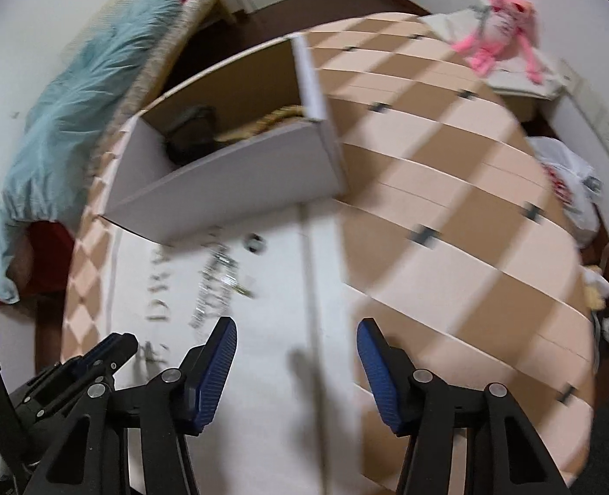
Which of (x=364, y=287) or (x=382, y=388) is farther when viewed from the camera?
(x=364, y=287)

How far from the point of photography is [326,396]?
0.455ft

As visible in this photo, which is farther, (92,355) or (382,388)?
(92,355)

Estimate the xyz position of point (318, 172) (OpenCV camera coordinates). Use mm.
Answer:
(9, -45, 158)

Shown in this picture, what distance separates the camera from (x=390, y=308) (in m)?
0.145

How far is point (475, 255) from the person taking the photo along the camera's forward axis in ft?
0.450

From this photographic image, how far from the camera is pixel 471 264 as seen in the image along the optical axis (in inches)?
5.37

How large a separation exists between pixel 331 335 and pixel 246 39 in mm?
1854

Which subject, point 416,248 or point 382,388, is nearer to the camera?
point 382,388

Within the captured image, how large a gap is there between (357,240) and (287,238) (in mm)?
48

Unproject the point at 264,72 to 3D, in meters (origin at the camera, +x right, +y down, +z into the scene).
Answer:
(-0.033, -0.151, 0.195)

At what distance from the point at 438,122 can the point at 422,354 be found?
0.168m

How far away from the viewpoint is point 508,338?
0.114m

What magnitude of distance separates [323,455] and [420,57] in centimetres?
34.8

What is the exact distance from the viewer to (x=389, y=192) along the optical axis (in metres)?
0.170

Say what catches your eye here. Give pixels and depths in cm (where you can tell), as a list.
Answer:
- plastic bag [568, 181]
- chain [216, 281]
- pink plush toy [503, 24]
- box [229, 176]: 15.3 cm
- checkered tan cloth [451, 229]: 14.8 cm

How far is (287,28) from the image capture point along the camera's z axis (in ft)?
3.968

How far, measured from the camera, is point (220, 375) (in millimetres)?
87
